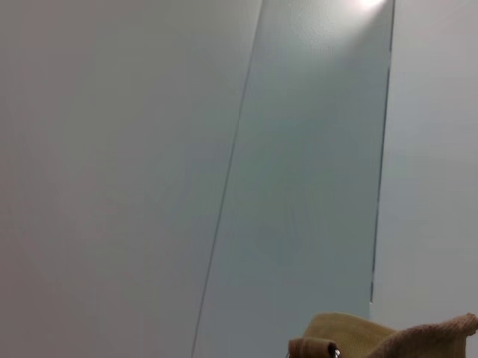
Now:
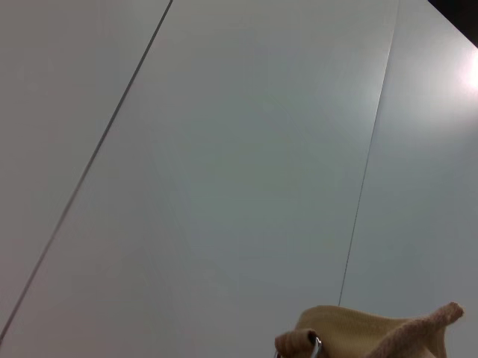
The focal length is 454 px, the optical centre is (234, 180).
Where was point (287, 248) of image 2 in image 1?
[158, 155]
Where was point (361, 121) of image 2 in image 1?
[239, 16]
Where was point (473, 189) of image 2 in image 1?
[350, 95]
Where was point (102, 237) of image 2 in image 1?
out of view
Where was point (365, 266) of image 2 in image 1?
[243, 173]
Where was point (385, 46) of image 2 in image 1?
out of view
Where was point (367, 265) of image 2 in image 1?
[246, 171]
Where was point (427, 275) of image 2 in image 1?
[304, 180]
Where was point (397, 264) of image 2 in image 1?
[275, 170]
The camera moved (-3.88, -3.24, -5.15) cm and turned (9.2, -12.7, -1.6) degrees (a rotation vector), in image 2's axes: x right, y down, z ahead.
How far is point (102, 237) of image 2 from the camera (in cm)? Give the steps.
Match in image 1: out of view, so can't triangulate
Estimated depth ≈ 47.9 cm
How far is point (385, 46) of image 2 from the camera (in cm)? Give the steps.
Match in image 1: out of view, so can't triangulate
Estimated depth ≈ 76.2 cm
